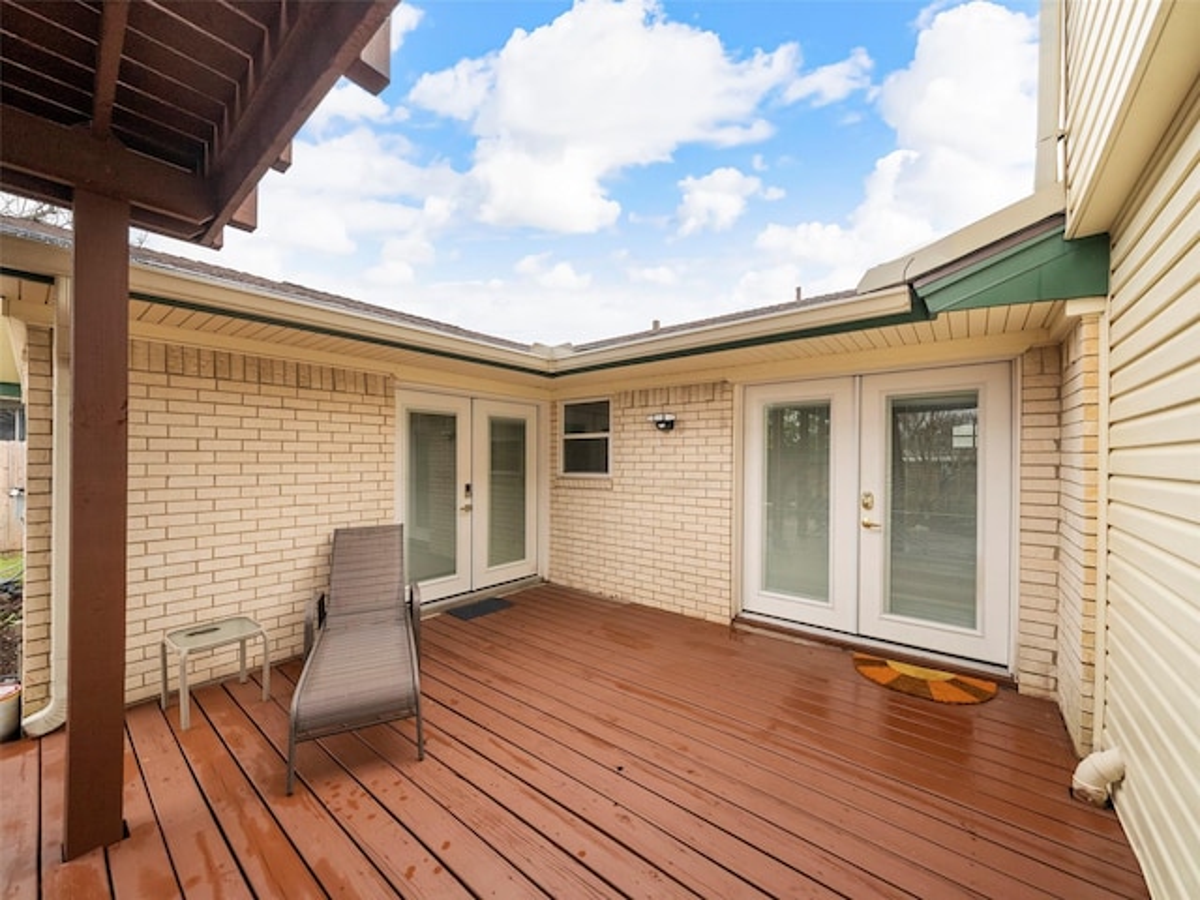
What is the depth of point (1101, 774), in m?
2.143
